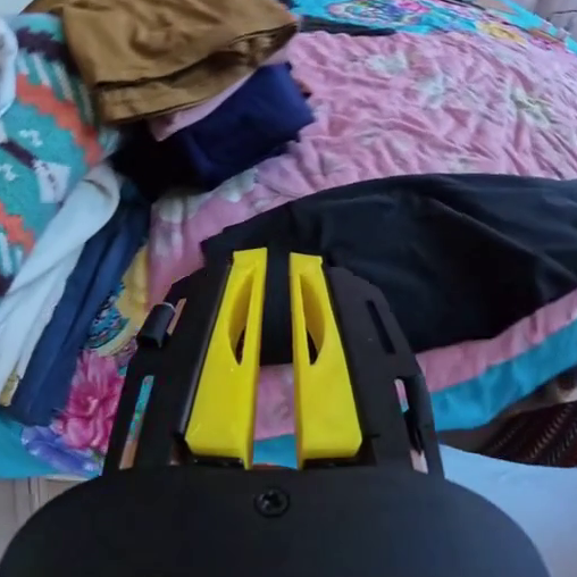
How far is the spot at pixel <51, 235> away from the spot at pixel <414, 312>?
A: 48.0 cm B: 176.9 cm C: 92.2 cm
A
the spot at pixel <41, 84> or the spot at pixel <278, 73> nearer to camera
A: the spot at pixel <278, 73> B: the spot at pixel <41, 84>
B
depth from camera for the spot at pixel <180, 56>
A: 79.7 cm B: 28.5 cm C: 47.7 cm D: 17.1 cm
B
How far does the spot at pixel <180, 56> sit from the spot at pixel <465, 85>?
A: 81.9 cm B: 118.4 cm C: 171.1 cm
A
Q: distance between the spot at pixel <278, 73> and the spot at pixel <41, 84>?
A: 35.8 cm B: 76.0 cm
A
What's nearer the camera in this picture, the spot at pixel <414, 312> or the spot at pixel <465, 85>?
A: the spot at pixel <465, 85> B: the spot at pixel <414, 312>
B
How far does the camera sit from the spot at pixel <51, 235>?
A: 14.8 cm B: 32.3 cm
B
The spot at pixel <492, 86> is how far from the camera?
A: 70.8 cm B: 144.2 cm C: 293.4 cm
A
